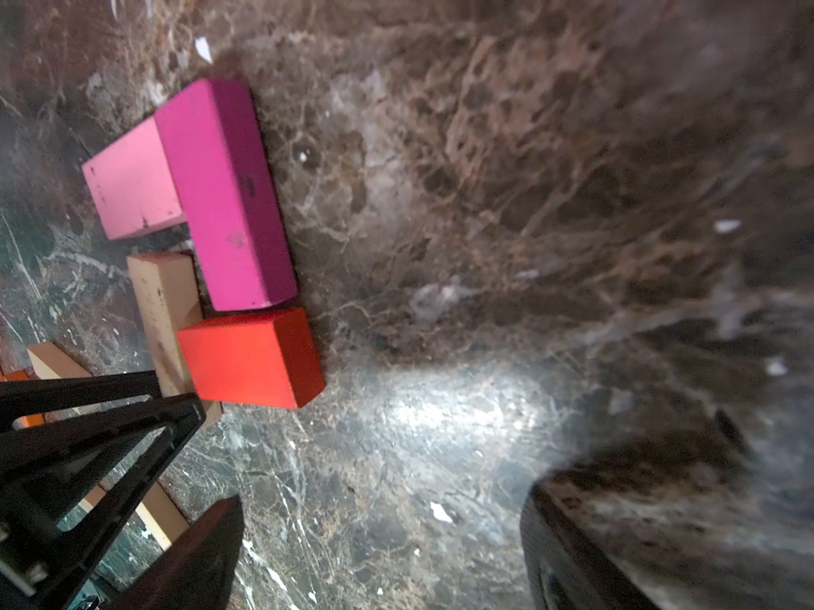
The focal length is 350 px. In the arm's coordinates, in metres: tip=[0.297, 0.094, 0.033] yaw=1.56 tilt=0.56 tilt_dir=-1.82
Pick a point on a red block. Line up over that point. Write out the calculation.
Red block: at (254, 363)
Going straight down, the gripper lands at: (417, 461)
Gap right in the picture ≈ -0.054 m
Gap up in the picture ≈ 0.026 m
Picture right, in the arm's axes = (cos(yaw), sin(yaw)) = (cos(1.56), sin(1.56)) = (0.011, 1.000)
Picture up, in the arm's axes = (-sin(yaw), cos(yaw)) = (-1.000, 0.011)
Move = gap right × picture right + gap up × picture up = -0.054 × (0.011, 1.000) + 0.026 × (-1.000, 0.011) = (-0.027, -0.054) m
Goal = tip + move = (0.297, 0.094) + (-0.027, -0.054) = (0.270, 0.040) m
Distance to move = √((-0.027)² + (-0.054)²) = 0.060 m
Lined up before moving (within 0.02 m)? 0.060 ≥ 0.02, so no
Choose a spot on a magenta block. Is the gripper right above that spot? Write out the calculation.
Magenta block: at (206, 121)
Going straight down, the gripper lands at: (417, 461)
Gap right in the picture ≈ -0.059 m
Gap up in the picture ≈ 0.095 m
Picture right, in the arm's axes = (cos(yaw), sin(yaw)) = (cos(1.56), sin(1.56)) = (0.011, 1.000)
Picture up, in the arm's axes = (-sin(yaw), cos(yaw)) = (-1.000, 0.011)
Move = gap right × picture right + gap up × picture up = -0.059 × (0.011, 1.000) + 0.095 × (-1.000, 0.011) = (-0.096, -0.058) m
Goal = tip + move = (0.297, 0.094) + (-0.096, -0.058) = (0.201, 0.036) m
Distance to move = √((-0.096)² + (-0.058)²) = 0.112 m
Lined up (within 0.02 m)? 0.112 ≥ 0.02, so no
